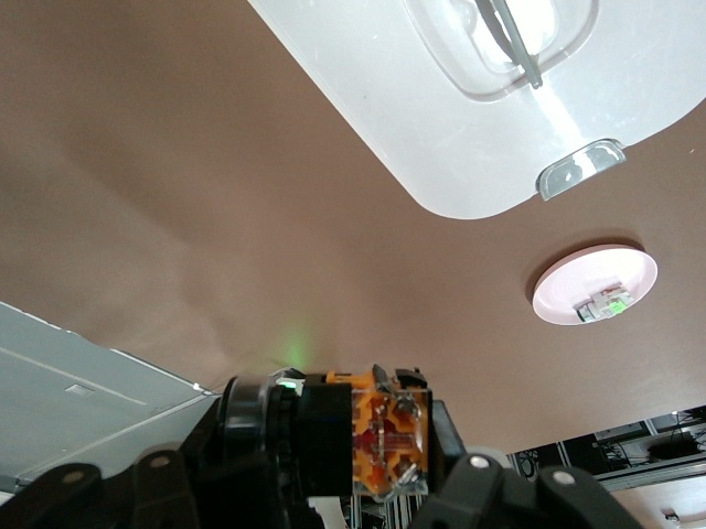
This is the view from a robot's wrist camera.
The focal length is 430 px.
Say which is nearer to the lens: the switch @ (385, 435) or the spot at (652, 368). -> Going with the switch @ (385, 435).
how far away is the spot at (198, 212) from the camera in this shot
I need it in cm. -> 54.8 cm or so.
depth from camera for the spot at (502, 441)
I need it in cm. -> I'd estimate 118.6 cm.
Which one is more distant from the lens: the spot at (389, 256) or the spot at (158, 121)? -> The spot at (389, 256) sits farther back.
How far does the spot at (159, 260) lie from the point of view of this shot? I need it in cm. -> The spot at (159, 260) sits about 61.1 cm away.
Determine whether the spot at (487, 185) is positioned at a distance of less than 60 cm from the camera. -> yes
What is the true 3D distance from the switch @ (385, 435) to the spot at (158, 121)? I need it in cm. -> About 44.4 cm, straight-line.
